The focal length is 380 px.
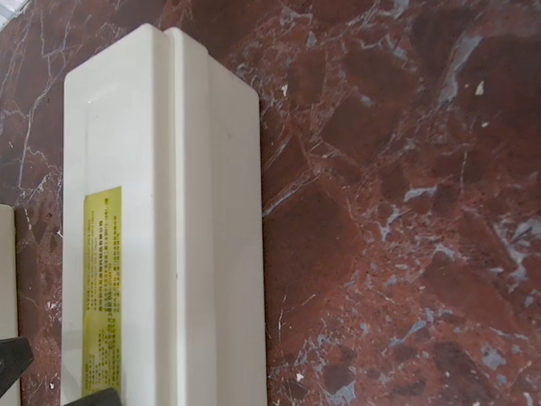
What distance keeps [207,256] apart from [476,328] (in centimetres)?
12.3

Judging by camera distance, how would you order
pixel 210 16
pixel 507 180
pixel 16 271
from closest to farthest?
pixel 507 180 < pixel 210 16 < pixel 16 271

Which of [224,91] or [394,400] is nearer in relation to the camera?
[394,400]

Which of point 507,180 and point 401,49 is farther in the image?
point 401,49

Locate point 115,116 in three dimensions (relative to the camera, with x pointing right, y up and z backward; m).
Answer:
(-0.076, 0.039, -0.184)

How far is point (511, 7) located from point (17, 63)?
0.497m

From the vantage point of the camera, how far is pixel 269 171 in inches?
9.51

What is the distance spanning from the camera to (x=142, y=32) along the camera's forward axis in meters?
0.182

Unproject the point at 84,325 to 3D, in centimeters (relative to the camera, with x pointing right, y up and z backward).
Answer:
(-9.3, -5.7, -17.9)

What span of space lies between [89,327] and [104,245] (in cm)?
3.8

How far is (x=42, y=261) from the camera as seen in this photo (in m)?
0.374

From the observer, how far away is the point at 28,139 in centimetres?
41.9

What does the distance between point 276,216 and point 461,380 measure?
12.1cm

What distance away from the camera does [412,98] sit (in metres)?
0.203

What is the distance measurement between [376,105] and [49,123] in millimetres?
344

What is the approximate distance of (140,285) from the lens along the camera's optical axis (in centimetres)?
16.1

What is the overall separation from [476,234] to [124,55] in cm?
18.1

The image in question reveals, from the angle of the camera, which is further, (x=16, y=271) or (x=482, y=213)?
(x=16, y=271)

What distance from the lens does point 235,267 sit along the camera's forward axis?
205 millimetres

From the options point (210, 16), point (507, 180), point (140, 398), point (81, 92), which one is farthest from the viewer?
point (210, 16)

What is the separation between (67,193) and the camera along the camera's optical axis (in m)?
0.200

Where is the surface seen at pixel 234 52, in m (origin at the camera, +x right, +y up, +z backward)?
(-0.026, 0.094, -0.268)

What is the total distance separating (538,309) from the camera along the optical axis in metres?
0.165
